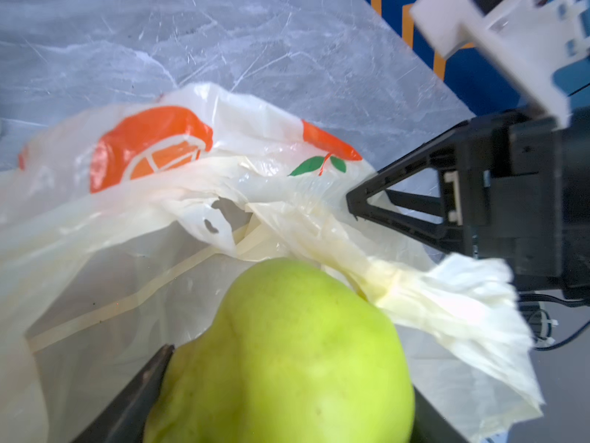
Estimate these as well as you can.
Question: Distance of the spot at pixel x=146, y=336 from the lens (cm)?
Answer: approx. 16.7 cm

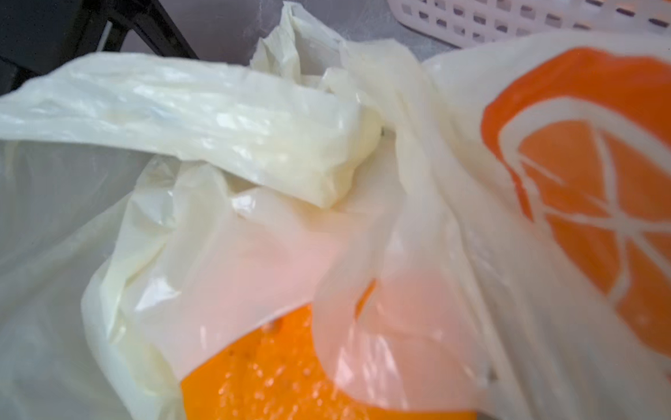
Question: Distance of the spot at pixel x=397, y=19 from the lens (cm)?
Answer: approx. 22.6 cm

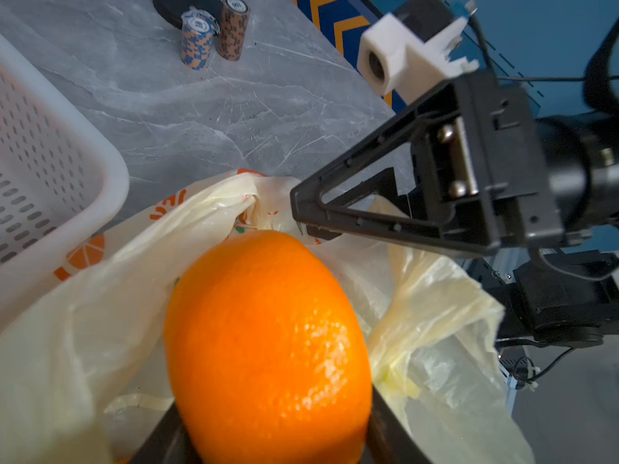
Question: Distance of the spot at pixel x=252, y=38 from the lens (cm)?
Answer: approx. 44.9 cm

